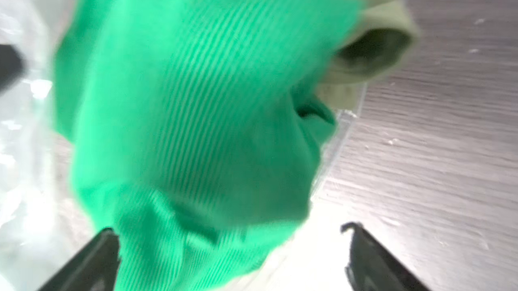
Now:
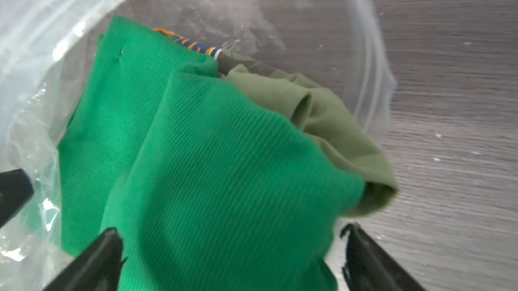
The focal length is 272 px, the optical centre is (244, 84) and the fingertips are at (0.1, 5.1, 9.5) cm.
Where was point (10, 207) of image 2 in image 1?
[1, 76]
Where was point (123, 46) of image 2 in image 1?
out of view
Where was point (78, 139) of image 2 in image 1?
[79, 32]
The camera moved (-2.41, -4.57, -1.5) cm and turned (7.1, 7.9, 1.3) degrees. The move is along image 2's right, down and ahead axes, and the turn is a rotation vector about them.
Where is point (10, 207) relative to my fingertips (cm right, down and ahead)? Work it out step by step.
Match in image 1: (1, 76)
Lens distortion: small, but non-square pixels can throw off triangulation
Estimated depth ≈ 14.4 cm
Right of the camera ≈ -12.4 cm
Down from the camera ≈ 6.1 cm
Offset = (right, down, depth) − fingertips = (-12.4, 6.1, 14.4) − (0.1, 5.1, 9.5) = (-12.5, 1.0, 4.9) cm
Would closing now pinch that exact spot? no
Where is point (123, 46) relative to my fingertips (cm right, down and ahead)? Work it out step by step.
Match in image 1: out of view, so can't triangulate
Estimated depth ≈ 18.3 cm
Right of the camera ≈ -8.1 cm
Down from the camera ≈ -2.4 cm
Offset = (right, down, depth) − fingertips = (-8.1, -2.4, 18.3) − (0.1, 5.1, 9.5) = (-8.2, -7.5, 8.8) cm
Would closing now pinch that exact spot? no
